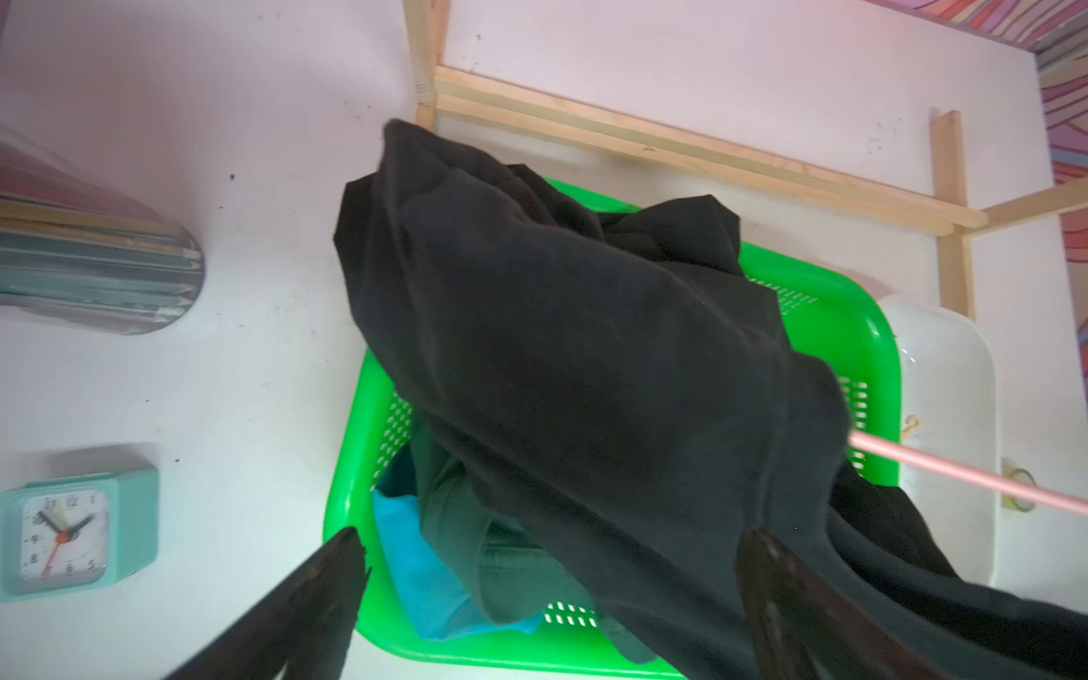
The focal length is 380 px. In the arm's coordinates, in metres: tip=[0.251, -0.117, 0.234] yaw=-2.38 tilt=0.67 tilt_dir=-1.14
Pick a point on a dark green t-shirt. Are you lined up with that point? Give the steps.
Dark green t-shirt: pixel (500, 560)
Where the gripper would land if lowered vertically: (478, 446)
Error right in the image ≈ 0.001 m
Error up in the image ≈ -0.035 m
Image right, in the arm's axes = (cos(yaw), sin(yaw)) = (cos(-2.38), sin(-2.38)) = (-0.724, -0.690)
Image up, in the arm's axes = (-sin(yaw), cos(yaw)) = (0.690, -0.724)
Move = error right × image right + error up × image up = 0.001 × (-0.724, -0.690) + (-0.035) × (0.690, -0.724) = (-0.025, 0.025) m
New position = tip + move = (0.251, -0.117) + (-0.025, 0.025) = (0.226, -0.092) m
Distance to move = √((-0.025)² + 0.025²) = 0.035 m
Lined up (within 0.02 m)? 0.035 ≥ 0.02, so no
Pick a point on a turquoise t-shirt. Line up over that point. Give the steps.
Turquoise t-shirt: pixel (412, 547)
Where the gripper would land if lowered vertically: (478, 446)
Error right in the image ≈ -0.041 m
Error up in the image ≈ -0.040 m
Image right, in the arm's axes = (cos(yaw), sin(yaw)) = (cos(-2.38), sin(-2.38)) = (-0.724, -0.690)
Image up, in the arm's axes = (-sin(yaw), cos(yaw)) = (0.690, -0.724)
Move = error right × image right + error up × image up = -0.041 × (-0.724, -0.690) + (-0.040) × (0.690, -0.724) = (0.002, 0.057) m
New position = tip + move = (0.251, -0.117) + (0.002, 0.057) = (0.253, -0.060) m
Distance to move = √(0.002² + 0.057²) = 0.057 m
Lined up before the move (within 0.02 m)? 0.057 ≥ 0.02, so no
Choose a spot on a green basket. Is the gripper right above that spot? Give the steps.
Green basket: pixel (871, 329)
Where the gripper would land if lowered vertically: (478, 446)
Error right in the image ≈ 0.294 m
Error up in the image ≈ 0.084 m
Image right, in the arm's axes = (cos(yaw), sin(yaw)) = (cos(-2.38), sin(-2.38)) = (-0.724, -0.690)
Image up, in the arm's axes = (-sin(yaw), cos(yaw)) = (0.690, -0.724)
Move = error right × image right + error up × image up = 0.294 × (-0.724, -0.690) + 0.084 × (0.690, -0.724) = (-0.155, -0.264) m
New position = tip + move = (0.251, -0.117) + (-0.155, -0.264) = (0.096, -0.381) m
Distance to move = √((-0.155)² + (-0.264)²) = 0.306 m
Lined up (within 0.02 m)? 0.306 ≥ 0.02, so no
